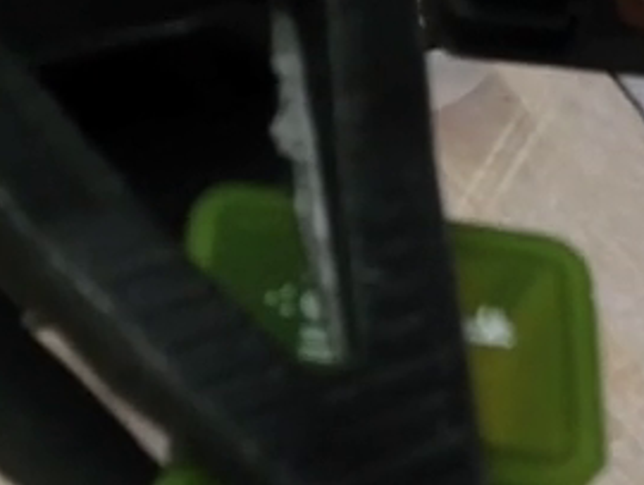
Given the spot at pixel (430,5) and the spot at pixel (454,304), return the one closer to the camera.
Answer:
The spot at pixel (454,304).
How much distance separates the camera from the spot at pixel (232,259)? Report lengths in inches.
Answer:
4.4 inches.
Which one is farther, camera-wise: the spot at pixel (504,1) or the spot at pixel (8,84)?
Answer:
The spot at pixel (504,1).
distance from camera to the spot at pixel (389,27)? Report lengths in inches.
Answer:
4.4 inches.
